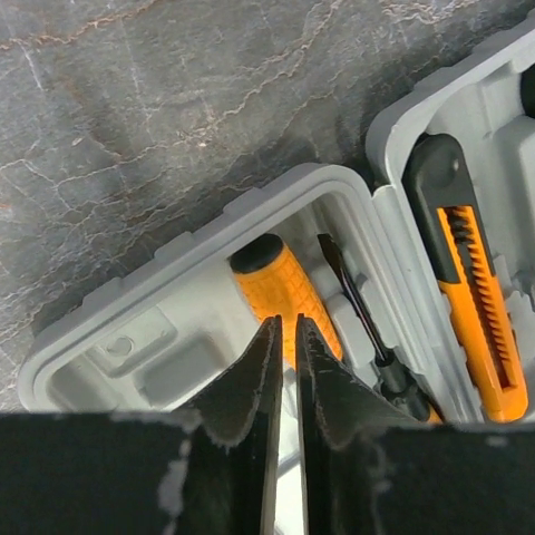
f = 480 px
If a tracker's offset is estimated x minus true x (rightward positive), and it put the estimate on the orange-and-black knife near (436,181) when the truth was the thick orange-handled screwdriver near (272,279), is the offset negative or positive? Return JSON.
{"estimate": "positive"}
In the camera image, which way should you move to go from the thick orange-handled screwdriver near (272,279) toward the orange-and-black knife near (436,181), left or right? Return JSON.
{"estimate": "right"}
